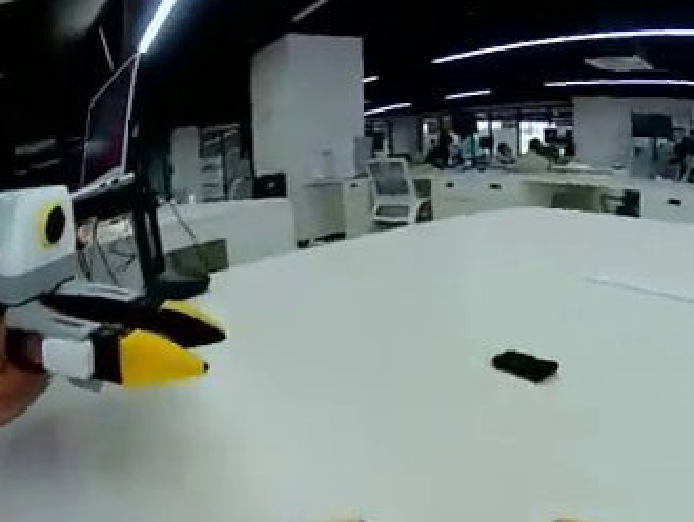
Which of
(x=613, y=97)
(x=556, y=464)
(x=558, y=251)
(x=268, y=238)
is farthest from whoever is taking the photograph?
(x=613, y=97)

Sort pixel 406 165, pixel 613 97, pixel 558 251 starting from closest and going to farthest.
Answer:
pixel 558 251, pixel 406 165, pixel 613 97

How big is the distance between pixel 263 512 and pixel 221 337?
0.426ft

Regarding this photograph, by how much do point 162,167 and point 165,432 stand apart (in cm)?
596.8

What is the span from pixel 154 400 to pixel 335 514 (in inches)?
7.34

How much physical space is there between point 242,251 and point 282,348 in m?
1.90

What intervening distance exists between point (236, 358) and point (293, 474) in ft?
0.53

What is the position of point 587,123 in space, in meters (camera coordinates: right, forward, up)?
(2.948, 4.937, 1.918)

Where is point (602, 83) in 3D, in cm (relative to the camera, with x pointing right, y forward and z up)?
(297.2, 457.4, 239.0)

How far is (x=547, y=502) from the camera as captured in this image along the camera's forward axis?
14.6 centimetres

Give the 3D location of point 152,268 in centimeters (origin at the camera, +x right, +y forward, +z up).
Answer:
(-46.5, 98.3, 0.1)

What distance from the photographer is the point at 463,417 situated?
21.9 cm

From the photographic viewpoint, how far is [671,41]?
3.25 meters

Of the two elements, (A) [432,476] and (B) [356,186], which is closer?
(A) [432,476]

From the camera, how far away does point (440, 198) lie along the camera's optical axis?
10.784ft

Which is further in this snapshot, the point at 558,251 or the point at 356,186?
the point at 356,186

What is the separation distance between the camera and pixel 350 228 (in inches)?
162.71

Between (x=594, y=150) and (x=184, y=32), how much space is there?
5.18 meters

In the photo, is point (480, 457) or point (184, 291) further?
point (184, 291)

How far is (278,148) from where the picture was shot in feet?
16.08

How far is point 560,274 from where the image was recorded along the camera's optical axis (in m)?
0.45

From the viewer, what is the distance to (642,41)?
351.7 cm

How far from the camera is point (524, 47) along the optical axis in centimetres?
461.2
